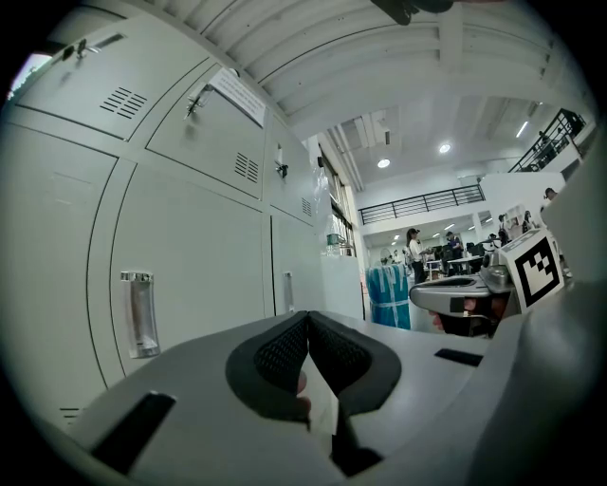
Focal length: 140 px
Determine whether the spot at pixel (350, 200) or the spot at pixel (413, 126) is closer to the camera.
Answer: the spot at pixel (413, 126)
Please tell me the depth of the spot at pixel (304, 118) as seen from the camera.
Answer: ~114.5 cm
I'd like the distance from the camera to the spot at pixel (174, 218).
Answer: ~16.1 cm
